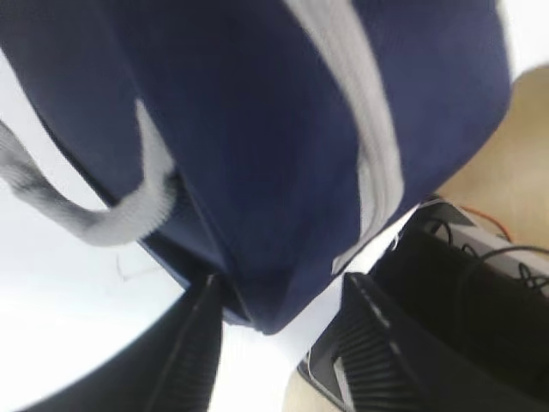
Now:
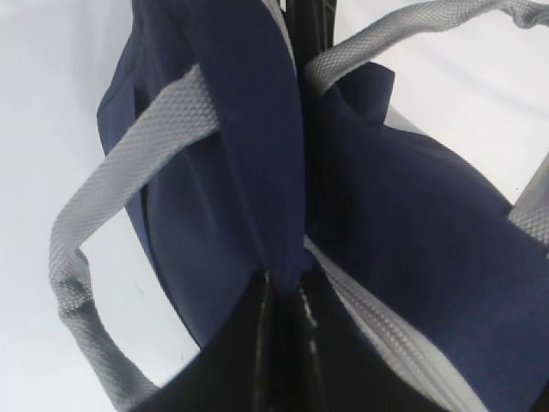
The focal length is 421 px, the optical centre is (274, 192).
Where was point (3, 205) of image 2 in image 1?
out of view
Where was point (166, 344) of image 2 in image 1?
[97, 279]
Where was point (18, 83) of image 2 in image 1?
out of view
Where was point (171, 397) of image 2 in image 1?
on the gripper
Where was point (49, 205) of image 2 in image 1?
out of view
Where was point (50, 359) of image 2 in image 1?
out of view
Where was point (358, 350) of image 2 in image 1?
on the gripper
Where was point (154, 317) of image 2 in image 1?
[86, 251]
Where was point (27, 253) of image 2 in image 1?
out of view
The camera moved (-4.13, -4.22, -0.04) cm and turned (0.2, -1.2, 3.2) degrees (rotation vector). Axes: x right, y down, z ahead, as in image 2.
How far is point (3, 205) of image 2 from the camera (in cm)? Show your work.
Same point in image 1: out of view, so can't triangulate
Estimated depth ≈ 32.2 cm
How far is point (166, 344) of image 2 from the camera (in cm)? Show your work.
Same point in image 1: (97, 279)
Lens distortion: small
Corrected for the turn = (97, 279) rotated by (-0.2, 1.2, -3.2) degrees = (112, 289)
Disparity in y = 289 - 344 = -55 px
Pixels from centre = 289 - 192 = 97 px
Depth = (focal length · move down - pixels from centre · move ahead) / disparity = (421 · (-4.22) - 97 · (-0.04)) / (-55) = (-1776.62 - (-3.88)) / (-55) = -1772.74 / (-55) = 32.2 cm
